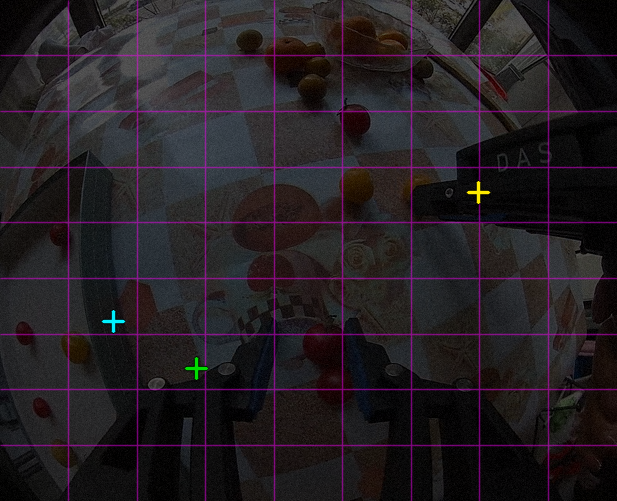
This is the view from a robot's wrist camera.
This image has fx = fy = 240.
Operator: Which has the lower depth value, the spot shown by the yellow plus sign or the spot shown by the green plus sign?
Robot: spot shown by the yellow plus sign
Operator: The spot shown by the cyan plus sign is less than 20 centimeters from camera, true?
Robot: Yes
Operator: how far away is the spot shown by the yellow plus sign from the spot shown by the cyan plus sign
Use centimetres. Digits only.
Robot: 20
